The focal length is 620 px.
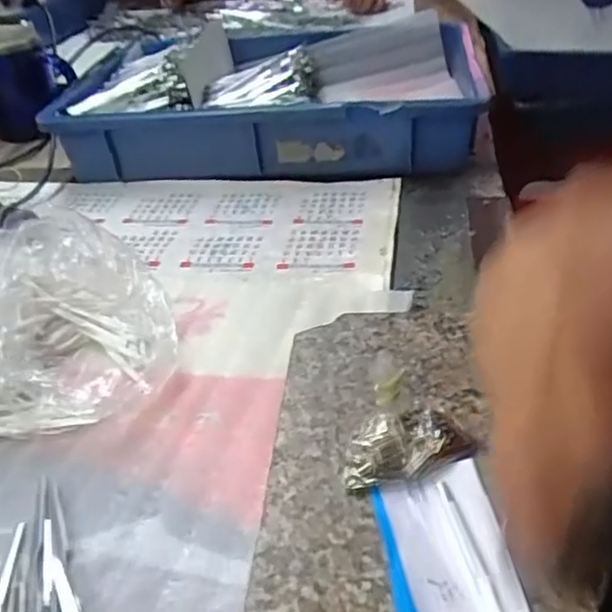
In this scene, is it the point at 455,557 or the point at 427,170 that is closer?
the point at 455,557

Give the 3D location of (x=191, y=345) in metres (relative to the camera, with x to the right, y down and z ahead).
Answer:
(-0.078, 0.027, 0.423)

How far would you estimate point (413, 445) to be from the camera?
28.3cm

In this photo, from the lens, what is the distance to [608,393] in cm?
12.9

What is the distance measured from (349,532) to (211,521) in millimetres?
81

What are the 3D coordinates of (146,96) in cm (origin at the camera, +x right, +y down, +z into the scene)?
(-16.1, -21.2, 62.8)

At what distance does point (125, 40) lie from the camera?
1.194 meters

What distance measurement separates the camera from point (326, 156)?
23.52 inches

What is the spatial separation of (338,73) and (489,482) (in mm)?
641

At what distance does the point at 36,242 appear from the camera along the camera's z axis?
0.421 meters

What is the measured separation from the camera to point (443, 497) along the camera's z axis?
0.872 feet

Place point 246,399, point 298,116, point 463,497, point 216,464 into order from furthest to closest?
1. point 298,116
2. point 246,399
3. point 216,464
4. point 463,497

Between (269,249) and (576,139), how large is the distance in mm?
733

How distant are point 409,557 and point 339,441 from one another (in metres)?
0.071

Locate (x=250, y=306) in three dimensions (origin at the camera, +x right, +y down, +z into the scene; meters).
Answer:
(-0.040, 0.000, 0.447)

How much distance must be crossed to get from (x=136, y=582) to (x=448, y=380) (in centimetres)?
18.4

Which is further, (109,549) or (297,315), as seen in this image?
(297,315)

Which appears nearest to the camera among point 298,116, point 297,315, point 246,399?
point 246,399

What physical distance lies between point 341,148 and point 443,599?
438 millimetres

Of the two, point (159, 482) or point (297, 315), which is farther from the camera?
point (297, 315)

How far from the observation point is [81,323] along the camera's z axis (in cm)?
43.1

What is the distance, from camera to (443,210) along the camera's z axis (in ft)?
1.780

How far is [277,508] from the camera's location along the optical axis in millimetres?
279
